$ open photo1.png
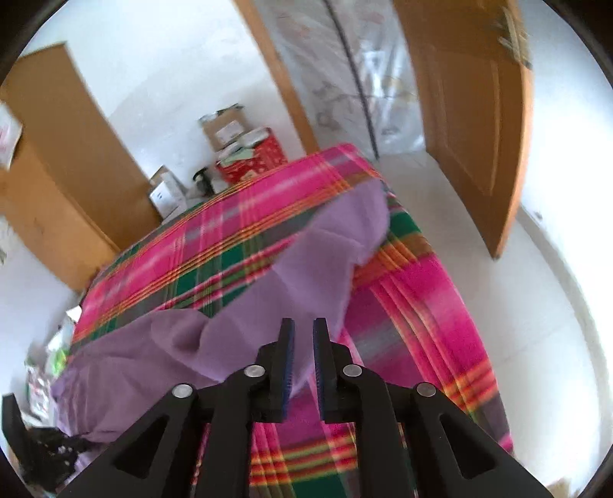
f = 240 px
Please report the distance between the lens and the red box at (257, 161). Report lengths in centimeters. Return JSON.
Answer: {"value_cm": 96}
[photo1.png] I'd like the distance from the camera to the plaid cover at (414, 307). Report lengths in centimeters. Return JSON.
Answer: {"value_cm": 17}
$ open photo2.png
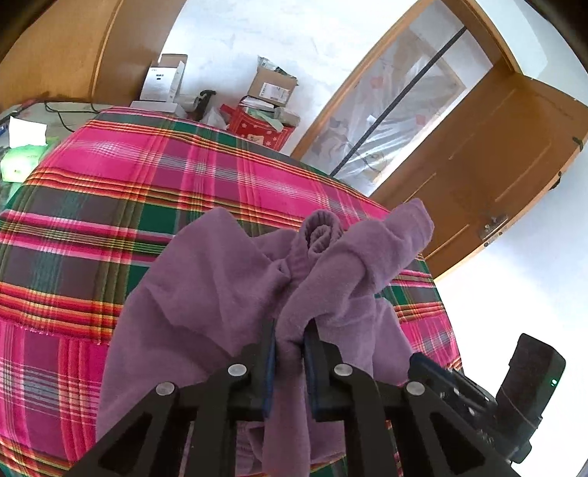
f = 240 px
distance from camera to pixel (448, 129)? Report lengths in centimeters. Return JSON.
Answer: {"value_cm": 129}
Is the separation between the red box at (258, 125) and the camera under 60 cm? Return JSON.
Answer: {"value": false}
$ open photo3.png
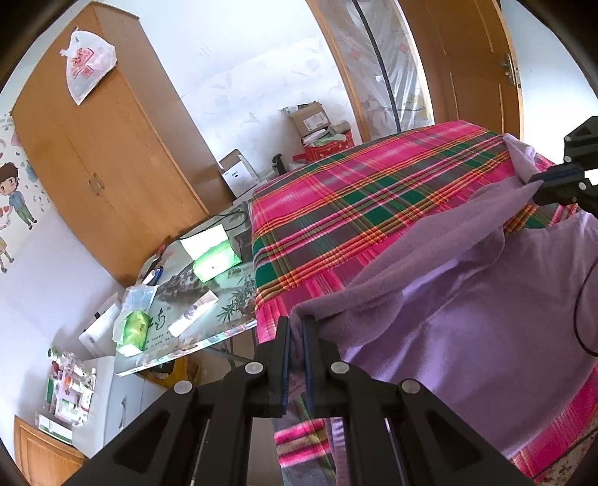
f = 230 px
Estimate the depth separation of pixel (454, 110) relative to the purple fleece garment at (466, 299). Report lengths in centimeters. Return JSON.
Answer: {"value_cm": 93}
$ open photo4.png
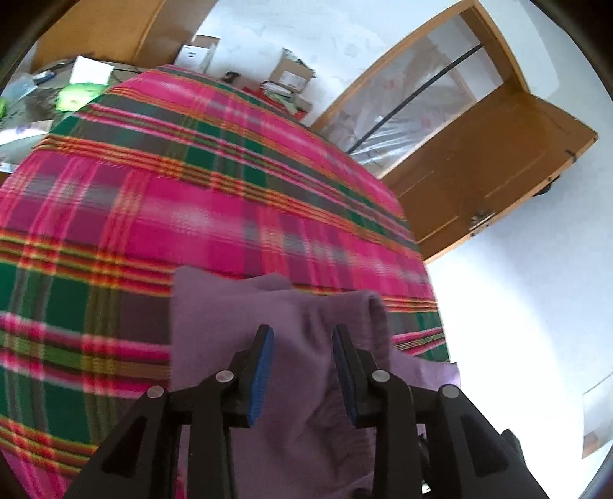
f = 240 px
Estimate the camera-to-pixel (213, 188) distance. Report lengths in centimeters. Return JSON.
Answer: {"value_cm": 24}
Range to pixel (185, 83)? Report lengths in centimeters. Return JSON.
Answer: {"value_cm": 30}
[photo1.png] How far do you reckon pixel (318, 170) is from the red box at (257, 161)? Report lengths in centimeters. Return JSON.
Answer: {"value_cm": 72}
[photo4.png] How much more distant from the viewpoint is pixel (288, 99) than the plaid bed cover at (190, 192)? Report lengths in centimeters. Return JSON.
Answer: {"value_cm": 74}
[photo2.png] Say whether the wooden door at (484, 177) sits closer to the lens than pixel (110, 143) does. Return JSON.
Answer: {"value": false}
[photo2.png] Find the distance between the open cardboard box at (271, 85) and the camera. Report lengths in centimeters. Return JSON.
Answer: {"value_cm": 93}
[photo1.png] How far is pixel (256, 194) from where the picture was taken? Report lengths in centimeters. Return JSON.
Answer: {"value_cm": 37}
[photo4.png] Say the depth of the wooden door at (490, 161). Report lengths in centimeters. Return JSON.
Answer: {"value_cm": 94}
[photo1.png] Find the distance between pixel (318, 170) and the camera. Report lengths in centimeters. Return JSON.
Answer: {"value_cm": 35}
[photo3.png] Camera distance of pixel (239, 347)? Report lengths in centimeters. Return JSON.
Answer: {"value_cm": 104}
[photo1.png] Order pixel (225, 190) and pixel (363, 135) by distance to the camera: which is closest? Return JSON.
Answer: {"value": "pixel (225, 190)"}
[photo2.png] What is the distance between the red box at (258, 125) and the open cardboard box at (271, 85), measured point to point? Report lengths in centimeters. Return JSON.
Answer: {"value_cm": 23}
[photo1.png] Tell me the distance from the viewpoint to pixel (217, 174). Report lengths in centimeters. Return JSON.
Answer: {"value_cm": 123}
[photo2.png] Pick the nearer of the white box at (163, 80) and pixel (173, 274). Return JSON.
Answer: {"value": "pixel (173, 274)"}
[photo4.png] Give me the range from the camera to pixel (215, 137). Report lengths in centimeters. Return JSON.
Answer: {"value_cm": 28}
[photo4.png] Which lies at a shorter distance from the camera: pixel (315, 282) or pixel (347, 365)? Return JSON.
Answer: {"value": "pixel (347, 365)"}
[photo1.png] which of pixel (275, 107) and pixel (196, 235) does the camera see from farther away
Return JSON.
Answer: {"value": "pixel (275, 107)"}
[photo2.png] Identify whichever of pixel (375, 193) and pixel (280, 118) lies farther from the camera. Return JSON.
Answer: {"value": "pixel (375, 193)"}
